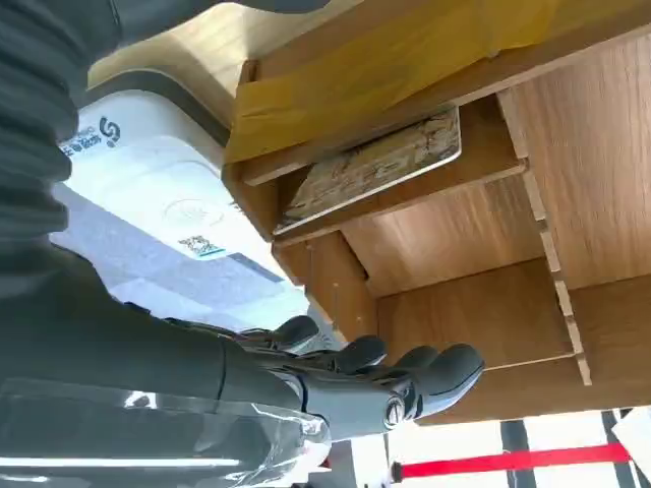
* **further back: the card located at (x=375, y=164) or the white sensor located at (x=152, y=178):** the white sensor
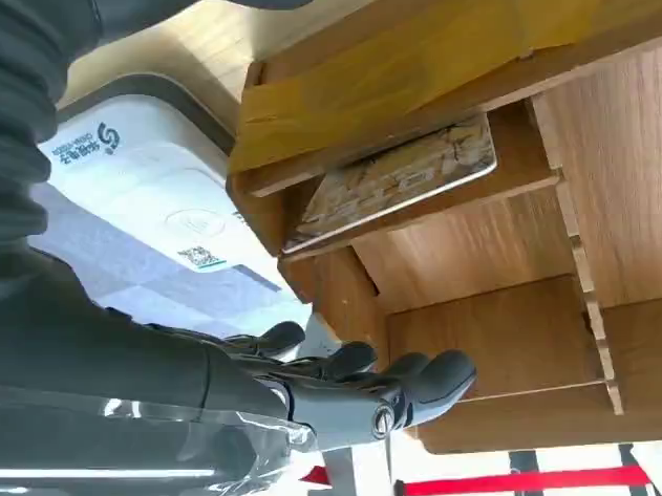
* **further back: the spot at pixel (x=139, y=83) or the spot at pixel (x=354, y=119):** the spot at pixel (x=139, y=83)
